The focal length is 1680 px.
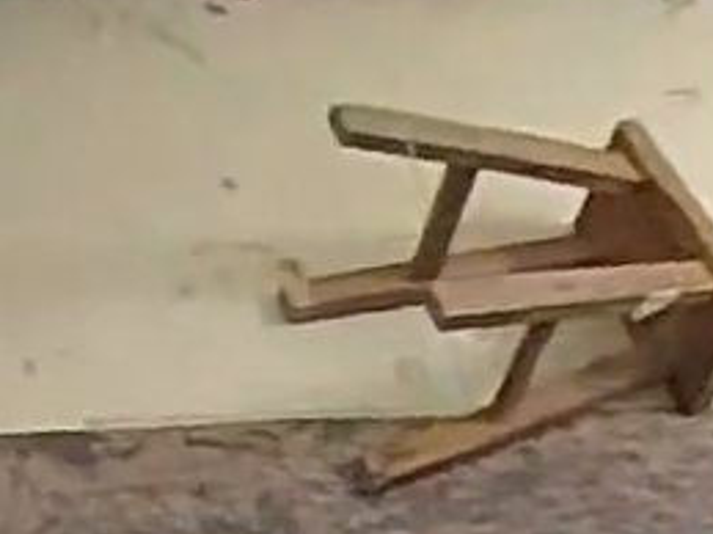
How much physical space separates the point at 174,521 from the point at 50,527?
0.453 ft

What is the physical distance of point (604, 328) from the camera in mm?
1838

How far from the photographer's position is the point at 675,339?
1.967 meters

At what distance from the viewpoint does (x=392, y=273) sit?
210.1cm

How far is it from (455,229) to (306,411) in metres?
0.323

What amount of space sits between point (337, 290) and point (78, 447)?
1.296ft

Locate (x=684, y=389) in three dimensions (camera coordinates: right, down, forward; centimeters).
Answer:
(38.9, 14.6, 200.0)

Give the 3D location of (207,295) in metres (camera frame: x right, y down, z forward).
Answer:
(-0.182, 0.035, 2.048)

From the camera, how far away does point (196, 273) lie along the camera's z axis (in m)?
2.057

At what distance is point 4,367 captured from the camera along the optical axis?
6.721ft

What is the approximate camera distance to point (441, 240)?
215.5 centimetres

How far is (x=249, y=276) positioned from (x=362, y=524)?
1.470ft

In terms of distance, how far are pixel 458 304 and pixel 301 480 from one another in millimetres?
320

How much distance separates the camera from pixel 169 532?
1.842 m

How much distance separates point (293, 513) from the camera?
1.882 metres

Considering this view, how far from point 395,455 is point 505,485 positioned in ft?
0.436

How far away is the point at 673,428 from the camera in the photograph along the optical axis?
6.583 ft

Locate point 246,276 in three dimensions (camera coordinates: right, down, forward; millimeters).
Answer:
(-145, 13, 2210)
